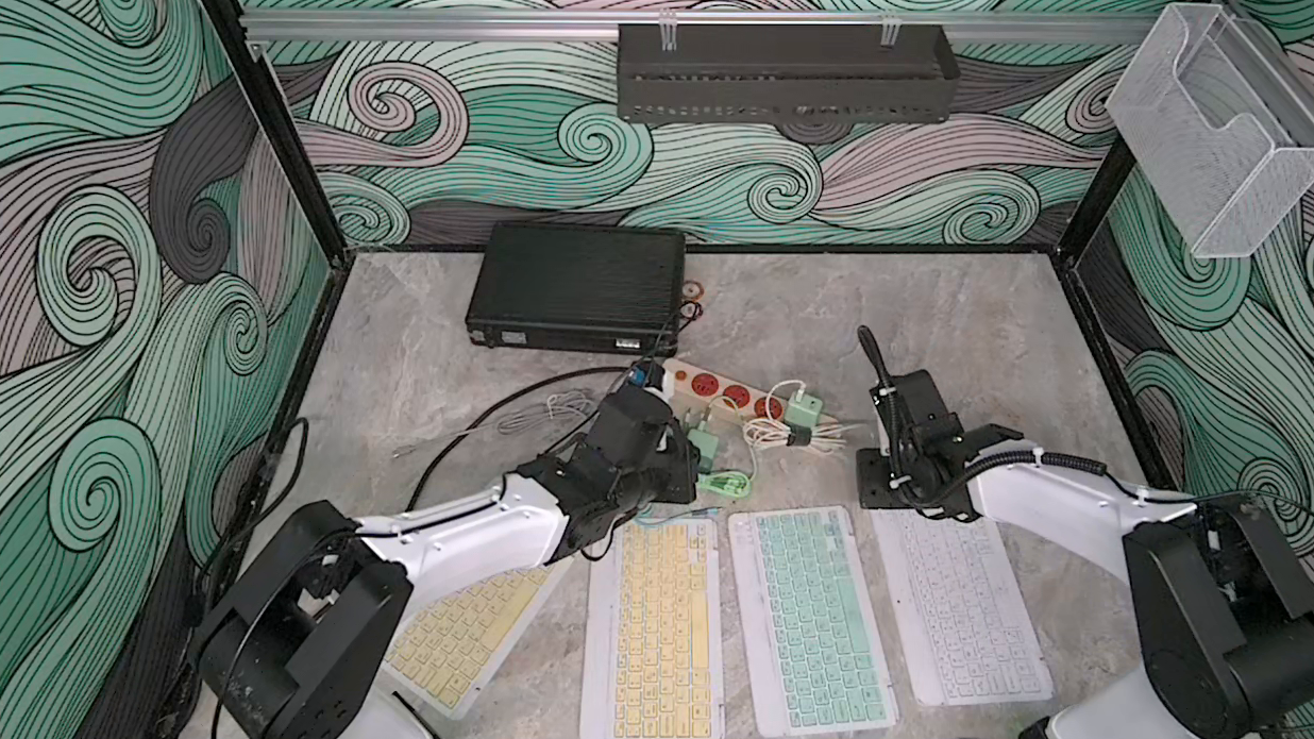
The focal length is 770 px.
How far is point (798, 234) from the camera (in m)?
1.268
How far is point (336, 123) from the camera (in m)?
1.107
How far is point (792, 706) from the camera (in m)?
0.806
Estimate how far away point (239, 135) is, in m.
1.019
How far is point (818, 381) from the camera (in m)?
1.078
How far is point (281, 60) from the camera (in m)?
1.025
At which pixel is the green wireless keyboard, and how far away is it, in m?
(819, 658), 0.832 m
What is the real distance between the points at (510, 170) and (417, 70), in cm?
20.1
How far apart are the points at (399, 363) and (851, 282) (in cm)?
68.4
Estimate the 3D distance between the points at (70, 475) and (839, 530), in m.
0.806
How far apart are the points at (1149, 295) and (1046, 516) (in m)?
0.668
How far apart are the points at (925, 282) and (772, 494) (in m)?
0.445
